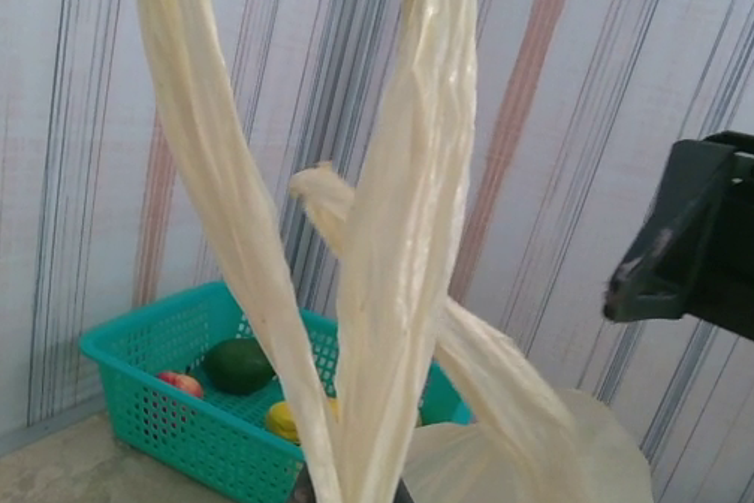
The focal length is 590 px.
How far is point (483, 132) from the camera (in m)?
0.779
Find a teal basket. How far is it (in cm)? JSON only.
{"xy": [213, 437], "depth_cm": 50.7}
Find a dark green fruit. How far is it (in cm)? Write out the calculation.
Position in the image: (235, 367)
Edge pixels: (223, 341), (249, 393)
Span in pixels = √((249 - 223)² + (393 - 341)²) = 58 px
Real span ≈ 6.9 cm
Depth = focal length × real span / span in pixels = 590 × 6.9 / 58 = 70.2 cm
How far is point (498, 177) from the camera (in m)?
0.778
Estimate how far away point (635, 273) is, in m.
0.177
